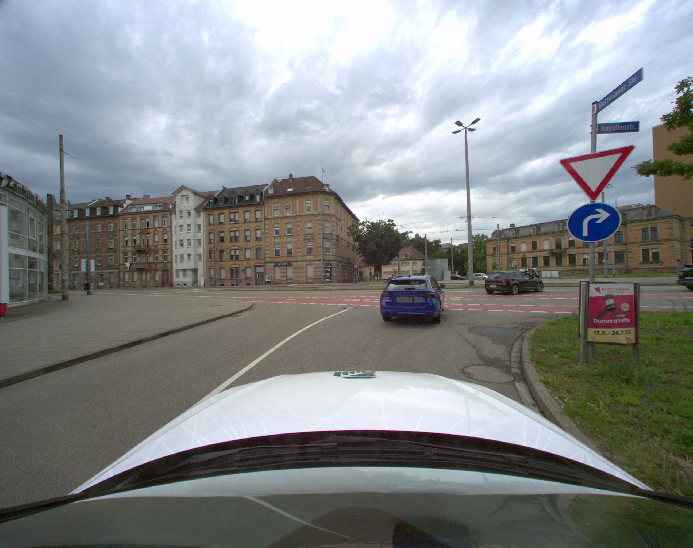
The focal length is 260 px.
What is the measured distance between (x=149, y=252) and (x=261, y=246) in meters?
24.0

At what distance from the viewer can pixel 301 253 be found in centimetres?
4392

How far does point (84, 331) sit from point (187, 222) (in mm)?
47468

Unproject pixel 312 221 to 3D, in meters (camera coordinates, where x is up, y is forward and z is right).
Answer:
(8.47, 43.62, -6.49)

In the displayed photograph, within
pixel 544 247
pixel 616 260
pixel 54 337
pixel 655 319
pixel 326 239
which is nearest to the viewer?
pixel 655 319

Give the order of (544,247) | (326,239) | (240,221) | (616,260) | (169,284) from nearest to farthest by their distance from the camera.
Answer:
(326,239) → (240,221) → (169,284) → (616,260) → (544,247)

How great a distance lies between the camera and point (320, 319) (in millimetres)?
8815

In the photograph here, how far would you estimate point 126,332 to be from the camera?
7353 millimetres

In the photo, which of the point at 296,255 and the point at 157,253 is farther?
the point at 157,253

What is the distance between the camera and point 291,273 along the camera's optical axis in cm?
4480

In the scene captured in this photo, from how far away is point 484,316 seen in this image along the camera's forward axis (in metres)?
8.57

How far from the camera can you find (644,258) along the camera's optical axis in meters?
51.4

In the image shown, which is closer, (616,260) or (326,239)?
(326,239)

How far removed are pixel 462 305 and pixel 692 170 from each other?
7.23 meters

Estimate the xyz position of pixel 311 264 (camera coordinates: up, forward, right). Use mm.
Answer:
(1314, 43907, -6810)

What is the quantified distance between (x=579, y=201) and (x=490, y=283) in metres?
12.5

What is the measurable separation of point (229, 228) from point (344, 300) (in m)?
39.4

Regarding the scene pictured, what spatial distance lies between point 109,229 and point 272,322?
65.4 metres

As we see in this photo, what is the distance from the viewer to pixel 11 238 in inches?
447

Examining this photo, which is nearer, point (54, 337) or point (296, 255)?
point (54, 337)

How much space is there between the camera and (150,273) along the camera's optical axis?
5055 cm

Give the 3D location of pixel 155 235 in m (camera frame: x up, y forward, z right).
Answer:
(7.10, 50.67, -38.28)

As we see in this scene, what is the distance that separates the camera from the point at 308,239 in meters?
43.5
